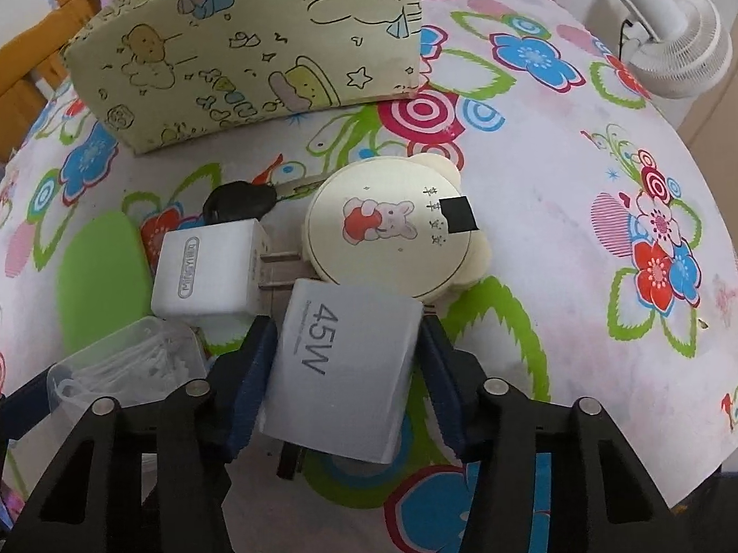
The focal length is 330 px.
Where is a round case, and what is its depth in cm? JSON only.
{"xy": [392, 225], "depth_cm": 13.9}
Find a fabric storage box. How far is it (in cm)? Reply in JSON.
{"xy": [252, 49], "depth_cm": 13.9}
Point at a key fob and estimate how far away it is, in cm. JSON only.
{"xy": [238, 201], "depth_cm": 16.0}
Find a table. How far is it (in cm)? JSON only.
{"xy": [590, 151], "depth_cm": 15.7}
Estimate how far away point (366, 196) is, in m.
0.15
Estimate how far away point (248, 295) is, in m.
0.12
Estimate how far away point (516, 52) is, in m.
0.21
